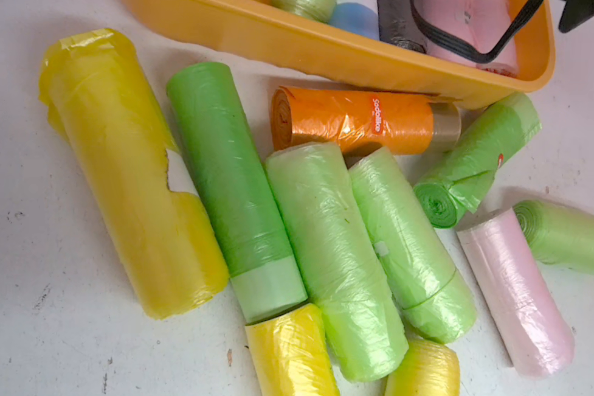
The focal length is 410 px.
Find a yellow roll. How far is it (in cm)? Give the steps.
Position in the image: (106, 116)
Opposite edges: (92, 189), (178, 152)
Size in the image = sqrt((178 - 92)^2 + (189 - 152)^2) = 94 px
True size: about 4.7 cm
Depth = focal length * true size / size in the image = 410 * 4.7 / 94 = 20.5 cm
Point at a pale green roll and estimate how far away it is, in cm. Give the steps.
Position in the image: (430, 291)
Opposite edges: (357, 163), (456, 338)
Size in the image = sqrt((456 - 357)^2 + (338 - 163)^2) = 201 px
True size: about 13.3 cm
Depth = focal length * true size / size in the image = 410 * 13.3 / 201 = 27.1 cm
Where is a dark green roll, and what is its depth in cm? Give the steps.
Position in the image: (223, 159)
Opposite edges: (190, 65), (277, 314)
Size in the image = sqrt((277 - 190)^2 + (314 - 65)^2) = 264 px
True size: about 14.5 cm
Depth = focal length * true size / size in the image = 410 * 14.5 / 264 = 22.5 cm
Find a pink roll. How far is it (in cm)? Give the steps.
Position in the image: (531, 326)
Opposite edges: (486, 221), (553, 373)
Size in the image = sqrt((553 - 486)^2 + (373 - 221)^2) = 166 px
True size: about 12.6 cm
Depth = focal length * true size / size in the image = 410 * 12.6 / 166 = 31.1 cm
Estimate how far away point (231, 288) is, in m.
0.26
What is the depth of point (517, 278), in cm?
32.4
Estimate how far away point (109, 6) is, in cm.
26.0
